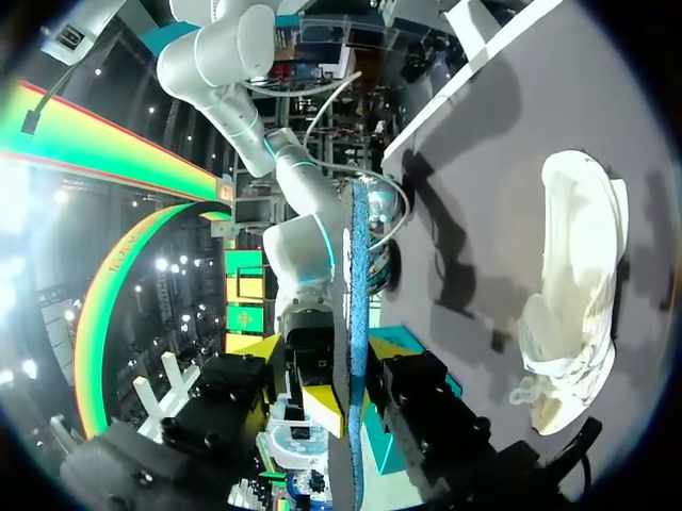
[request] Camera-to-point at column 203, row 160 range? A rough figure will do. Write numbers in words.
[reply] five hundred sixty-seven centimetres
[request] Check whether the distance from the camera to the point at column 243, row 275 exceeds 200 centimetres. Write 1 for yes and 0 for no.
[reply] 1
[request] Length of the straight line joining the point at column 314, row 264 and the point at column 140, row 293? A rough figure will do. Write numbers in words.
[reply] five hundred thirty-nine centimetres
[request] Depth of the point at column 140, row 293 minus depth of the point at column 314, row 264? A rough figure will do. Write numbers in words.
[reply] three hundred twenty-three centimetres
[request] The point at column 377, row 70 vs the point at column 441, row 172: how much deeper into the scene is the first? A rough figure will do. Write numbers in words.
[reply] two hundred seven centimetres
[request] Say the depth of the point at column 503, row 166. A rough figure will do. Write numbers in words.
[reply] twenty-six centimetres
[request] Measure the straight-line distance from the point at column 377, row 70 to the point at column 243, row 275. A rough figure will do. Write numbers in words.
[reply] three hundred forty-seven centimetres
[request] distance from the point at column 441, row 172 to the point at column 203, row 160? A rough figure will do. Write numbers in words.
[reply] seven hundred twenty-four centimetres
